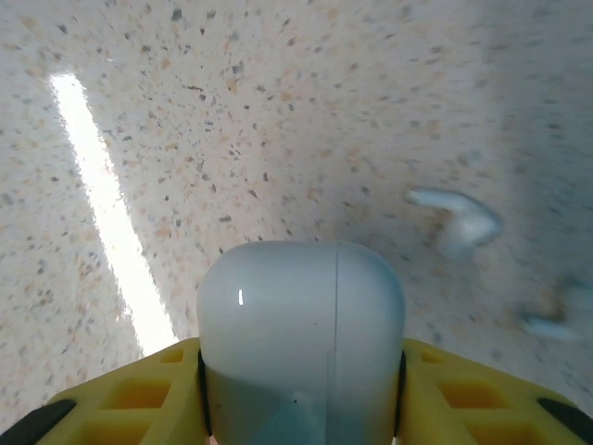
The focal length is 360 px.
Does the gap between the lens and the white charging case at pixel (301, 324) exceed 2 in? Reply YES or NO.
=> YES
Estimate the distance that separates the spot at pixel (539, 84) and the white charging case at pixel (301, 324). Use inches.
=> 5.0 in
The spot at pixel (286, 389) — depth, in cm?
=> 6.9 cm
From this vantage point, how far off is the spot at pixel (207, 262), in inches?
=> 5.5 in
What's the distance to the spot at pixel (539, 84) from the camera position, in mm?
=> 130 mm
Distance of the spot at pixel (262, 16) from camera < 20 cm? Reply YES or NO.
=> YES
